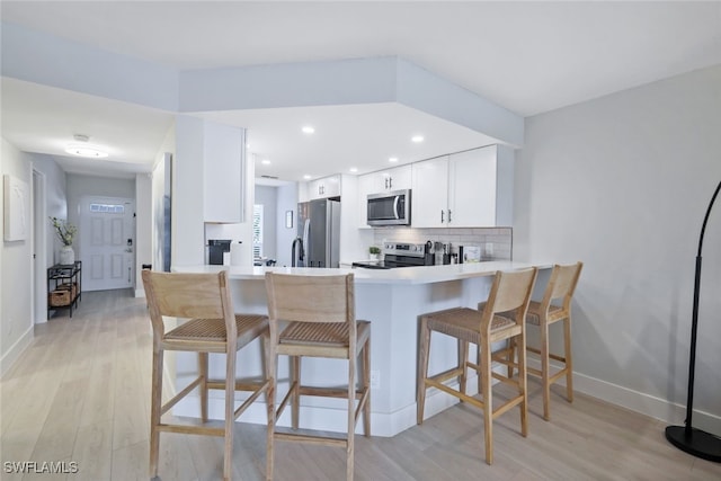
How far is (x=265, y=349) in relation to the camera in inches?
85.0

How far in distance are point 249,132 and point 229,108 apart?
459 millimetres

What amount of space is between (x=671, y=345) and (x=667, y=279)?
0.44 meters

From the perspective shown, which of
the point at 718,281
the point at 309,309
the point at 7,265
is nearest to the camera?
the point at 309,309

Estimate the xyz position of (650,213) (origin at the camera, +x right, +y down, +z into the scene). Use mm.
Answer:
(2054, -191, 2361)

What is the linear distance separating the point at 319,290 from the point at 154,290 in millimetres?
790

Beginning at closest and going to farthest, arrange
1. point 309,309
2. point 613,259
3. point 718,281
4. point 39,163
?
point 309,309 → point 718,281 → point 613,259 → point 39,163

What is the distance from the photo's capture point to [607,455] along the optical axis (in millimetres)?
1903

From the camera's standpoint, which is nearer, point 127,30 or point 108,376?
point 127,30

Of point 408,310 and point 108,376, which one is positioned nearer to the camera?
point 408,310

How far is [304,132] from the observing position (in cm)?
262

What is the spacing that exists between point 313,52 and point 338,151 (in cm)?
132

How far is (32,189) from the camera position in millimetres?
3824

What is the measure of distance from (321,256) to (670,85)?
3708mm

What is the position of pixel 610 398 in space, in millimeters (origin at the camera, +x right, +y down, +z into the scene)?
(1899, 1200, 2537)

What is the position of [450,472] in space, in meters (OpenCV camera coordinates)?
(0.47, 1.21, 1.74)

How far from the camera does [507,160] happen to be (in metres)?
3.06

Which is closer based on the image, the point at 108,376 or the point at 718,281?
the point at 718,281

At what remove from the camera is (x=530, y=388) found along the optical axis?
2.75m

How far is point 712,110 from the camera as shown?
2.12 meters

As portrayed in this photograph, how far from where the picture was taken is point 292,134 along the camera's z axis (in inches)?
106

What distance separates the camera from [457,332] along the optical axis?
201cm

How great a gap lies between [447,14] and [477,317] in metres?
1.73
